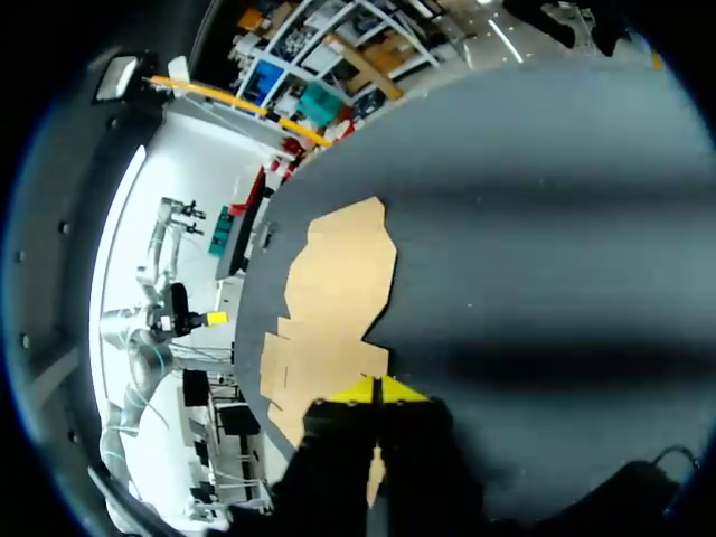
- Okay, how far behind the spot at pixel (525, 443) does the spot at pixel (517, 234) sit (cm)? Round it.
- 4 cm.
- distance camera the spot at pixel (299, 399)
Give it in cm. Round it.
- 34 cm.
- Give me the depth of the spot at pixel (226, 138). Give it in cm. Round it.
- 241 cm.
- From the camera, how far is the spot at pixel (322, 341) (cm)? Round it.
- 32 cm.
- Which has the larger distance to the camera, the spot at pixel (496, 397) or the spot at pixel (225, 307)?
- The spot at pixel (225, 307).
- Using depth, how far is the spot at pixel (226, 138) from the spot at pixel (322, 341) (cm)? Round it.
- 375 cm.
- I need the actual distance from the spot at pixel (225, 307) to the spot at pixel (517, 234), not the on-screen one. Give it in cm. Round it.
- 306 cm.
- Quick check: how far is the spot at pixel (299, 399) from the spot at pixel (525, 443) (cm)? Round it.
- 33 cm.
